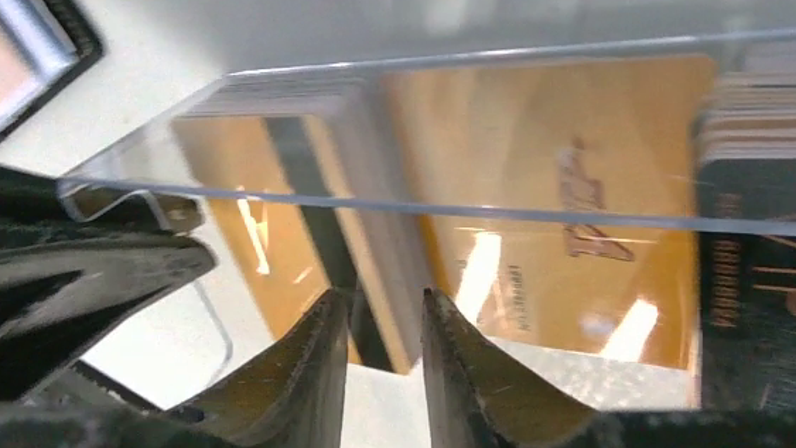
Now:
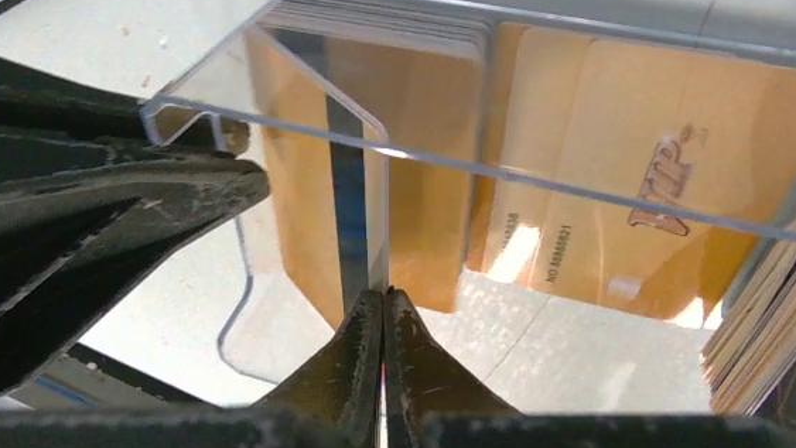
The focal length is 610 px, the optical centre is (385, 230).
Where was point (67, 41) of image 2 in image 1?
[87, 129]
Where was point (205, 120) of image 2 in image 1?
[139, 200]
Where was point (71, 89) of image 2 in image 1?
[22, 171]
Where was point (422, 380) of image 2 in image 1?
on the gripper
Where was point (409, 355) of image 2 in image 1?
on the gripper
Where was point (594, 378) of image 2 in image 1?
hidden
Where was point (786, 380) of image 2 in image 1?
hidden
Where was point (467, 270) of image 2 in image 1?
hidden
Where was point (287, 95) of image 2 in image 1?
[205, 171]
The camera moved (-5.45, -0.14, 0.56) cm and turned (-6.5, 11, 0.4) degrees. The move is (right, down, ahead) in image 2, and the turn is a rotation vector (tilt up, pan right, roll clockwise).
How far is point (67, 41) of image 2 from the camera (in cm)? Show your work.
Same point in image 1: (87, 129)
Lens distortion: small
Without the rotation = (87, 129) rotated by (6.5, -11, -0.4) degrees = (-88, 41)
Parallax in x = -88 - 67 = -155 px
Pixels from centre = -88 - 385 = -473 px
Depth = (focal length × move right - pixels from centre × move ahead) / parallax = (610 × (-5.45) - (-473) × 0.56) / (-155) = (-3324.5 - (-264.88)) / (-155) = -3059.62 / (-155) = 19.7 cm
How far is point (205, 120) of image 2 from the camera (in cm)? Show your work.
Same point in image 1: (139, 200)
Lens distortion: small
Without the rotation = (139, 200) rotated by (6.5, -11, -0.4) degrees = (-16, 125)
Parallax in x = -16 - 205 = -221 px
Pixels from centre = -16 - 385 = -401 px
Depth = (focal length × move right - pixels from centre × move ahead) / parallax = (610 × (-5.45) - (-401) × 0.56) / (-221) = (-3324.5 - (-224.56)) / (-221) = -3099.94 / (-221) = 14.0 cm
